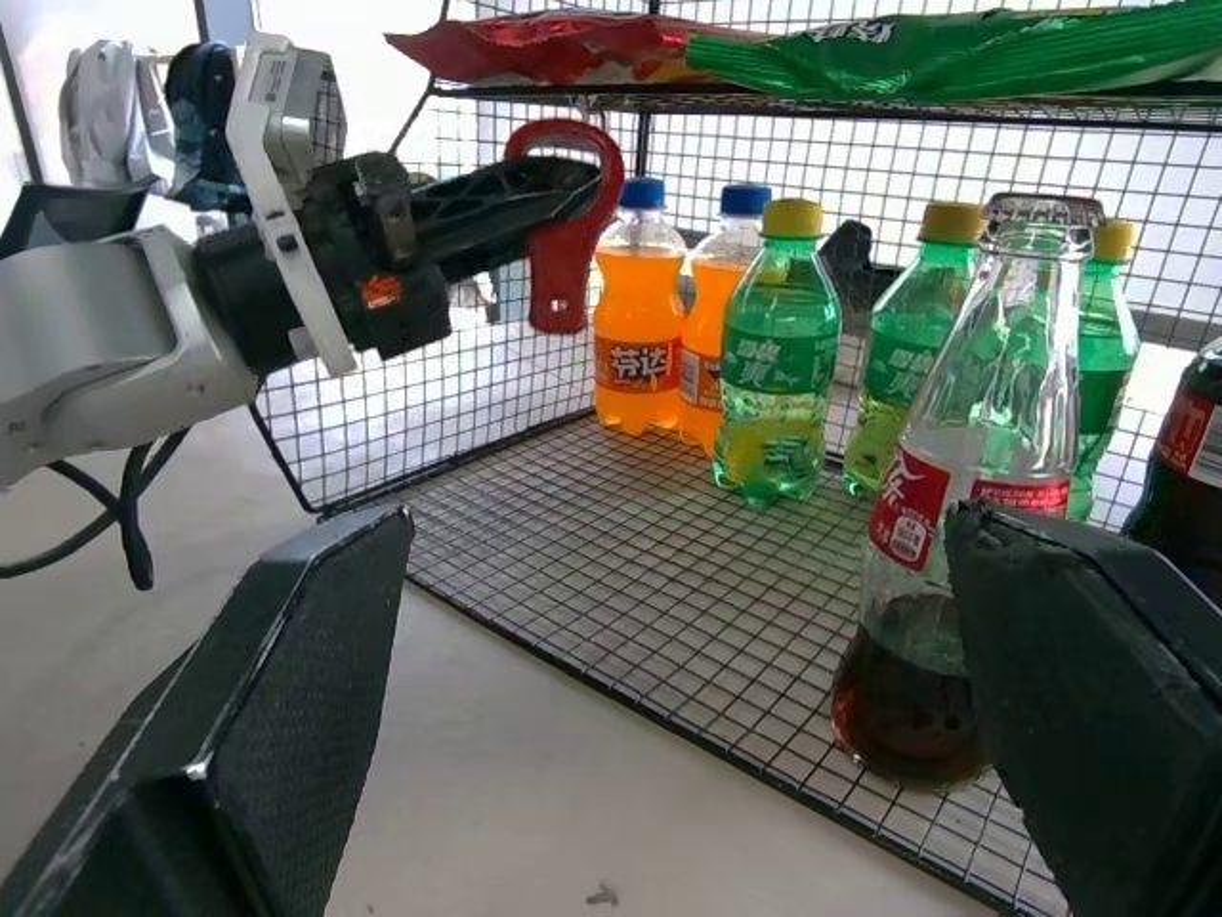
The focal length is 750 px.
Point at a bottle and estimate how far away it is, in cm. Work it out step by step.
Position in the image: (783, 316)
Edges: (759, 507), (799, 200)
Size in the image = sqrt((799 - 759)**2 + (507 - 200)**2) = 310 px
Real size ~ 15.8 cm
Distance from the camera = focal length * real size / size in the image = 750 * 15.8 / 310 = 38.2 cm
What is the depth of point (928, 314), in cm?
35.9
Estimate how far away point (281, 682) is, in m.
0.065
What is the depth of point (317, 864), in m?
0.069
